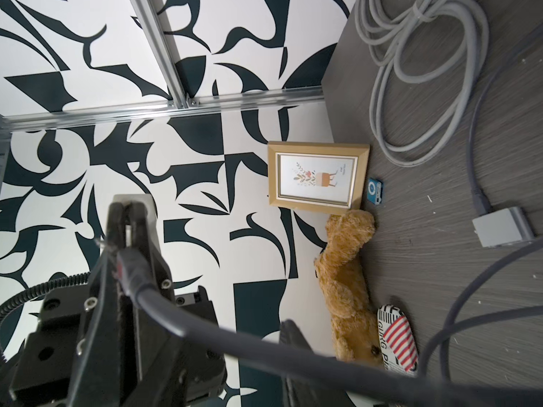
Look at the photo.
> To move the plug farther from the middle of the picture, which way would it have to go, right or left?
right
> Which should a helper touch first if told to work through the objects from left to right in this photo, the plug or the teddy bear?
the teddy bear
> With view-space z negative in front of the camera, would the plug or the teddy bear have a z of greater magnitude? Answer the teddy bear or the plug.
the teddy bear
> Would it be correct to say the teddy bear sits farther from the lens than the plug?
yes
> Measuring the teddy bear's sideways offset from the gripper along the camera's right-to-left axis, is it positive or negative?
negative
